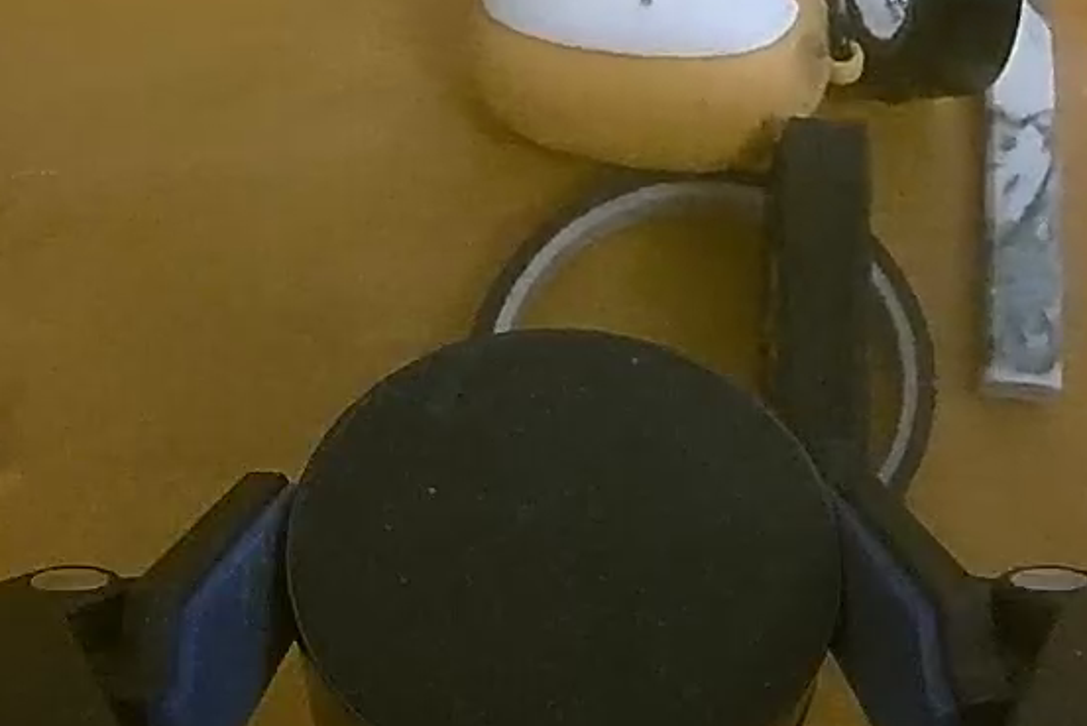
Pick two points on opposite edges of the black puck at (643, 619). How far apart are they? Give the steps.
Physical size ≈ 4.6 cm
Edges: (295, 619), (834, 619)
Size in the image = 834 - 295 = 539 px
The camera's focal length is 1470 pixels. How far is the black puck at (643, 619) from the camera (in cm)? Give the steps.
Depth = focal length * physical size / size in the image = 1470 * 4.6 / 539 = 12.5 cm
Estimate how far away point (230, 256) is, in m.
0.29
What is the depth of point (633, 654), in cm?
11.7
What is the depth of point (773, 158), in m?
0.26
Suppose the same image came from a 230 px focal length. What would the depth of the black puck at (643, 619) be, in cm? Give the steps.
Depth = focal length * physical size / size in the image = 230 * 4.6 / 539 = 2.0 cm
